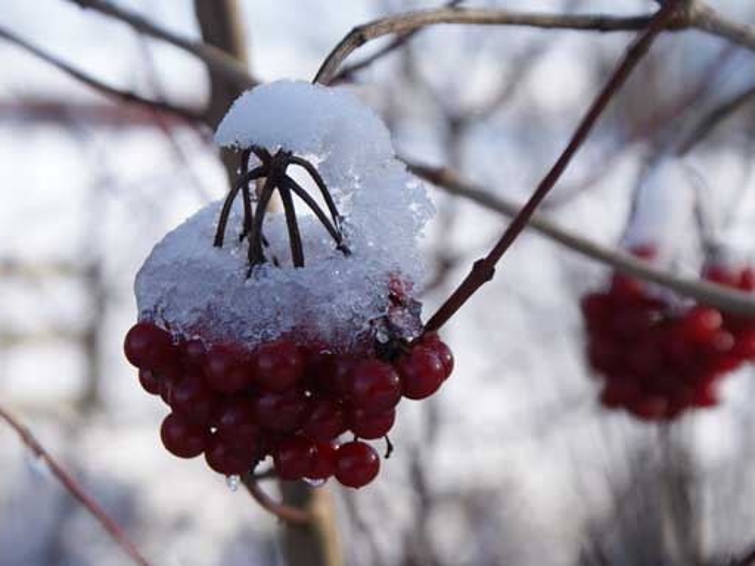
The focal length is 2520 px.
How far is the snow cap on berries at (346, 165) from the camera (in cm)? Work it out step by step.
Edges: (139, 269), (425, 267)
True size ≈ 5.5 cm
Size in the image = sqrt((425 - 139)^2 + (269 - 267)^2) = 286 px
Depth = focal length * true size / size in the image = 2520 * 5.5 / 286 = 48.5 cm
